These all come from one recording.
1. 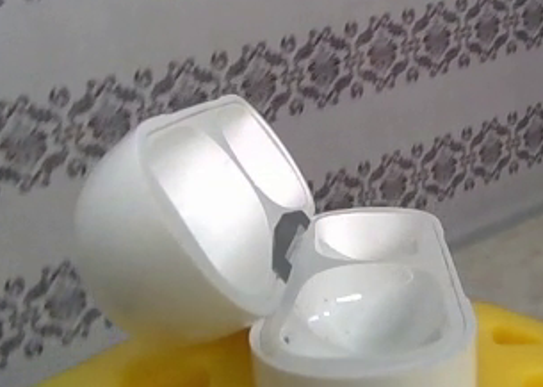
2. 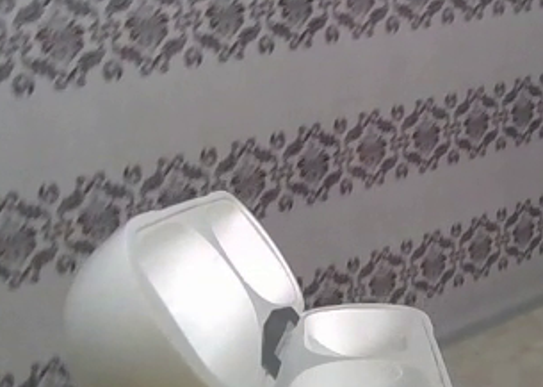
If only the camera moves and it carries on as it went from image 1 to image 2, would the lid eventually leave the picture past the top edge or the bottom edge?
the bottom edge

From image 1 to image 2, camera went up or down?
up

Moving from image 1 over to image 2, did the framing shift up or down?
up

